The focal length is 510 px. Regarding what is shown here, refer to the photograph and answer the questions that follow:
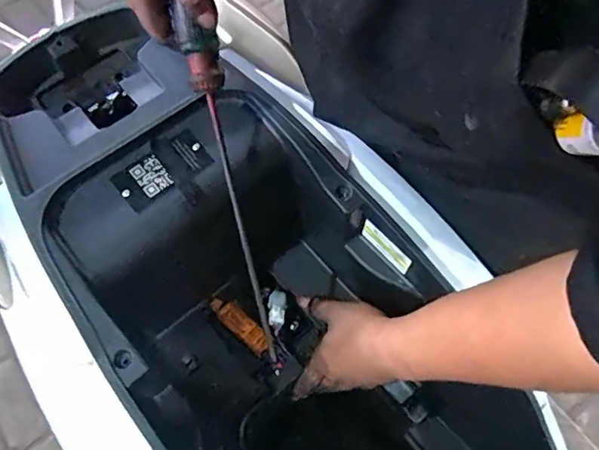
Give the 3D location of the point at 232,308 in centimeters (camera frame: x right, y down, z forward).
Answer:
(-7.7, 9.7, 59.1)

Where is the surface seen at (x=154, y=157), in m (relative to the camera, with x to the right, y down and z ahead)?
(-0.131, -0.061, 0.461)

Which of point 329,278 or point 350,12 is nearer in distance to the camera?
point 350,12

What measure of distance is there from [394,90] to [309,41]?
7.9cm

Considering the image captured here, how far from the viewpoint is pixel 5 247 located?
17.40 inches

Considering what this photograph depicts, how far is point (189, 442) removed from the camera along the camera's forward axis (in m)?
0.458

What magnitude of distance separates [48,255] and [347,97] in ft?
0.890

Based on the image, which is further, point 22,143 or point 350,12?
point 22,143

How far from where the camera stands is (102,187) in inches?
17.48

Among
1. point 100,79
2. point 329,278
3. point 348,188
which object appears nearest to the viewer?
point 348,188

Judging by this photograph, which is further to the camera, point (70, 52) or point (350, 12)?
point (70, 52)

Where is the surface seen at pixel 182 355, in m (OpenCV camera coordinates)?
(-0.129, 0.144, 0.565)

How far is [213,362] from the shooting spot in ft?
1.862

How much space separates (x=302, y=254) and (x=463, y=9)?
0.421 m

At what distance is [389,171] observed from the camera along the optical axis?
50.7 centimetres

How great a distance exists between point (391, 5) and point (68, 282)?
0.325 m

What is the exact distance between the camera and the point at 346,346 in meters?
0.489

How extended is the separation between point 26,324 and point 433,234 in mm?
372

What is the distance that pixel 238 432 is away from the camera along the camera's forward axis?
0.531 meters

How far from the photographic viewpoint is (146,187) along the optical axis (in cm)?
45.1

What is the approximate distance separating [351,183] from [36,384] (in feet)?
1.097

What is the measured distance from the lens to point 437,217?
0.494 m

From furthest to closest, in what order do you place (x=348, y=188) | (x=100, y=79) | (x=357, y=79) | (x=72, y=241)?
(x=100, y=79) → (x=348, y=188) → (x=72, y=241) → (x=357, y=79)
